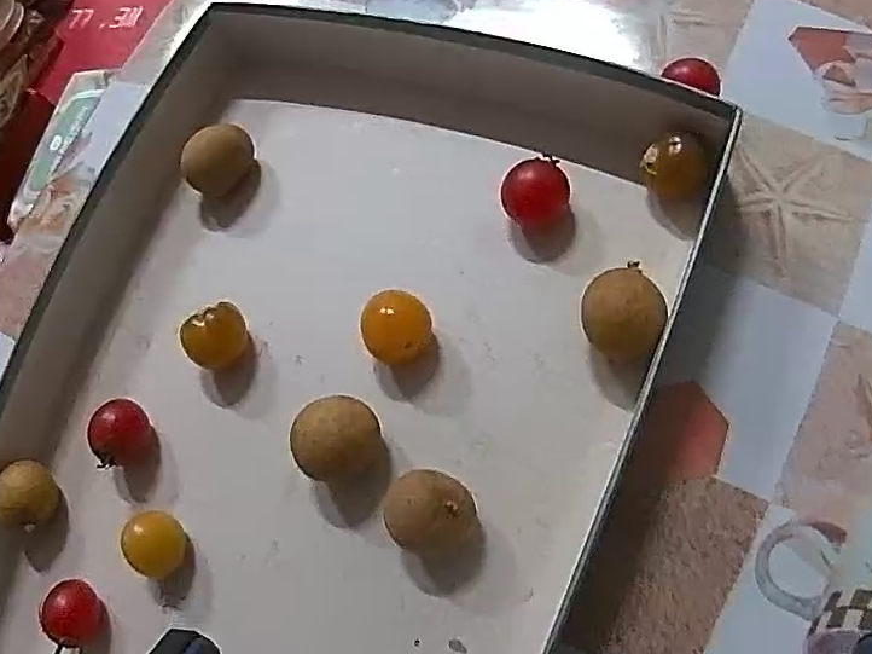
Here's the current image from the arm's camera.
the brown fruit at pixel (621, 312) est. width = 26 mm.
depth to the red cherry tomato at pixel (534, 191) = 222 mm.
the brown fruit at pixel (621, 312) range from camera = 204 mm.
